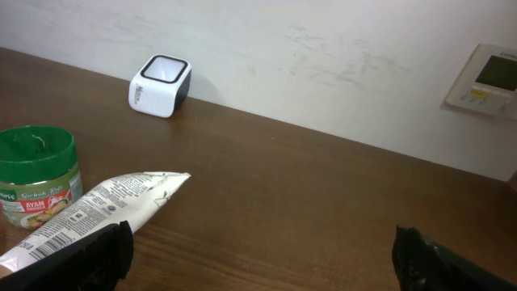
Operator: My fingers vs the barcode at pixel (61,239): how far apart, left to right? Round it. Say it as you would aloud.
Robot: Six inches to the left
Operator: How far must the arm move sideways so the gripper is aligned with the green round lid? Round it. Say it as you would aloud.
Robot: Eight inches to the left
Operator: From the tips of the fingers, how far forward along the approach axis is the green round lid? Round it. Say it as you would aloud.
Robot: Five inches
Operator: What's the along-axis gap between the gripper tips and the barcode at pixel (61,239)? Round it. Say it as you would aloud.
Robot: Three inches
